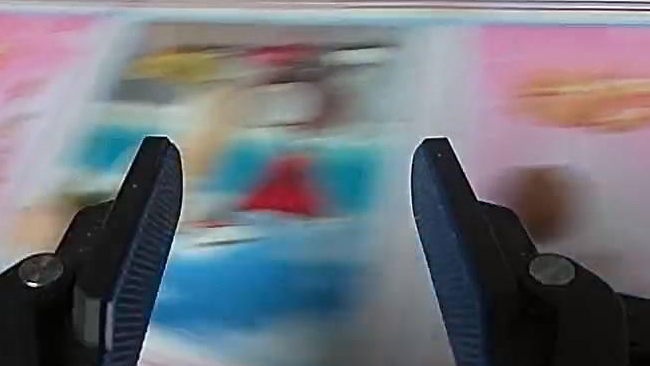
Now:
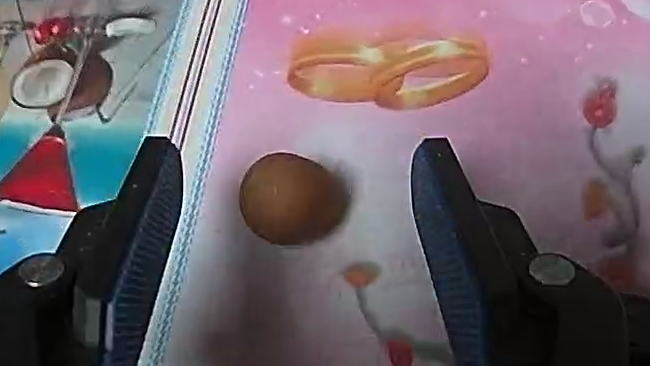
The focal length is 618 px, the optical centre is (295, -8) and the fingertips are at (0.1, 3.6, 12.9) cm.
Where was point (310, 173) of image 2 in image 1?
[536, 188]
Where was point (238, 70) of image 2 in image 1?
[465, 100]
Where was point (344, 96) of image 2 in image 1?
[556, 124]
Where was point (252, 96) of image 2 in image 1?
[479, 123]
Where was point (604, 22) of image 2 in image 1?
out of view
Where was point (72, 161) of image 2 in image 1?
[321, 176]
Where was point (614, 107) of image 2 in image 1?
out of view
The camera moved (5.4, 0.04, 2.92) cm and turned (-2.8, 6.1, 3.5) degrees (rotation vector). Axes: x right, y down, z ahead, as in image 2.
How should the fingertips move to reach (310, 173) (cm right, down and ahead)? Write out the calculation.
Same point in image 1: (536, 188)
Lens distortion: too large to triangulate
Estimated depth ≈ 12.9 cm
Right of the camera = (x - centre x) × depth / focal length = (310 - 295) × 12.9 / 618 = 0.3 cm
Down from the camera = (y - centre y) × depth / focal length = (173 - (-8)) × 12.9 / 618 = 3.8 cm
From the fingertips = (right, down, depth) - fingertips = (0.3, 3.8, 12.9) - (0.1, 3.6, 12.9) = (0.2, 0.2, 0.0) cm
Is that point where the fingertips would close? yes
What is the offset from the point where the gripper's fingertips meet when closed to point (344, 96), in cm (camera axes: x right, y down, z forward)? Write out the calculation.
Same point in image 1: (556, 124)
Lens distortion: too large to triangulate
Estimated depth ≈ 16.0 cm
Right of the camera = (x - centre x) × depth / focal length = (344 - 295) × 16.0 / 618 = 1.3 cm
Down from the camera = (y - centre y) × depth / focal length = (96 - (-8)) × 16.0 / 618 = 2.7 cm
From the fingertips = (right, down, depth) - fingertips = (1.3, 2.7, 16.0) - (0.1, 3.6, 12.9) = (1.2, -0.9, 3.1) cm
Is that point where the fingertips would close? no
